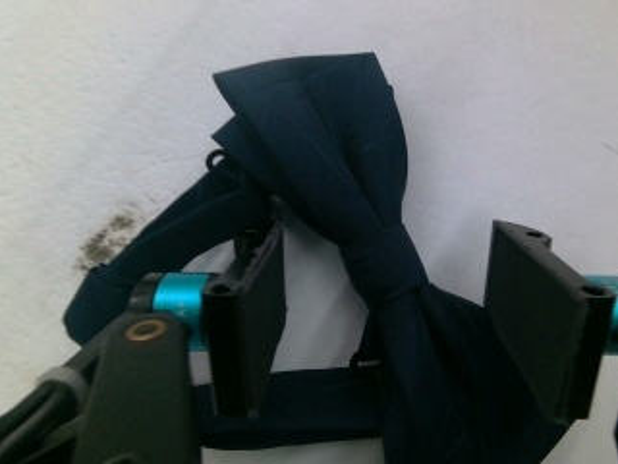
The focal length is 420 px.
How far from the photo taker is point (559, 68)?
0.122m

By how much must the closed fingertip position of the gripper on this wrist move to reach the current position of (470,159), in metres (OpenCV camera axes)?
(0.028, -0.029, 0.009)

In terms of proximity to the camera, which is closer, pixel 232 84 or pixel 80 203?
pixel 232 84

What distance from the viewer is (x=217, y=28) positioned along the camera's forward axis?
5.58 inches

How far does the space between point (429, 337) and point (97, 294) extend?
0.240 ft

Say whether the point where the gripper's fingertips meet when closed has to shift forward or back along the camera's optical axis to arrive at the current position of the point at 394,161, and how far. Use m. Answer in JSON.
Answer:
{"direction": "back", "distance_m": 0.018}

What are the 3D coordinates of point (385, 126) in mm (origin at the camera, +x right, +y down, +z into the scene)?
(18, -25, 97)

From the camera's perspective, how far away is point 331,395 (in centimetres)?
9.7

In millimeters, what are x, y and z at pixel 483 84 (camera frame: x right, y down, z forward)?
(54, -46, 125)

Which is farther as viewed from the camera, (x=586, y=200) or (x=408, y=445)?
(x=586, y=200)

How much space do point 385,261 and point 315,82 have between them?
0.042 m

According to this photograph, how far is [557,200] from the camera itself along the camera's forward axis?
0.380 feet

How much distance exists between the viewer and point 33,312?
5.27 inches

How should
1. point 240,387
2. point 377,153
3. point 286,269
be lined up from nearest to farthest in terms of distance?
point 240,387 < point 377,153 < point 286,269

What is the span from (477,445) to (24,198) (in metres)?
0.149

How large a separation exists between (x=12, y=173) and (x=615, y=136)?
188 mm

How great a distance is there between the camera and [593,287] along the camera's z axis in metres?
0.065

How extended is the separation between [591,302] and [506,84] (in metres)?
0.085

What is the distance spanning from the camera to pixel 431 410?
0.086 meters

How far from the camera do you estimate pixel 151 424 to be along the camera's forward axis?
0.163 ft

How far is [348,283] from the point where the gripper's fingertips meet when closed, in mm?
14

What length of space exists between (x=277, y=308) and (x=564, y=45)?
0.387ft

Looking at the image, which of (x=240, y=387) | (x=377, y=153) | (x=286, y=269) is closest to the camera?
(x=240, y=387)

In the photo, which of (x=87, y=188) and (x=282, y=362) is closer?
(x=282, y=362)

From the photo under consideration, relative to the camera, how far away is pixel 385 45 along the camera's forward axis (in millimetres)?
132

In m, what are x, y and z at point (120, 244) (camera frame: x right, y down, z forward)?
(-0.057, 0.004, 0.133)

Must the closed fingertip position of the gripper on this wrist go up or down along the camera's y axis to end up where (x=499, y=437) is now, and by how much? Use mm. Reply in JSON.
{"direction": "down", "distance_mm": 38}
